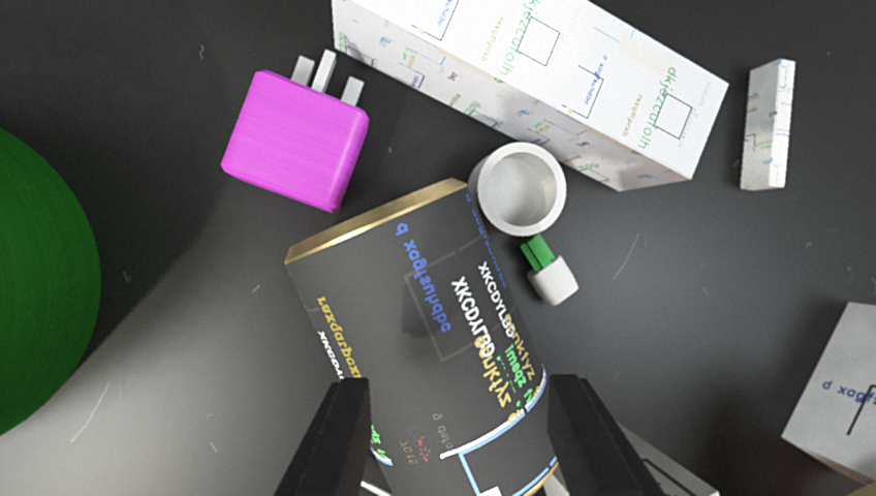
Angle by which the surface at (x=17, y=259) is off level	90°
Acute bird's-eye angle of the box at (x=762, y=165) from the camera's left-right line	85°
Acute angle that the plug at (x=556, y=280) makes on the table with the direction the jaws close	57°
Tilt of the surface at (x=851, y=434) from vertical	0°
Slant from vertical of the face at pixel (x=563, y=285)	88°
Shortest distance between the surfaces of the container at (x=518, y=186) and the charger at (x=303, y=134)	5 cm
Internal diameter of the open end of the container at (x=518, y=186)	3 cm
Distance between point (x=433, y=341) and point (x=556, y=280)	10 cm
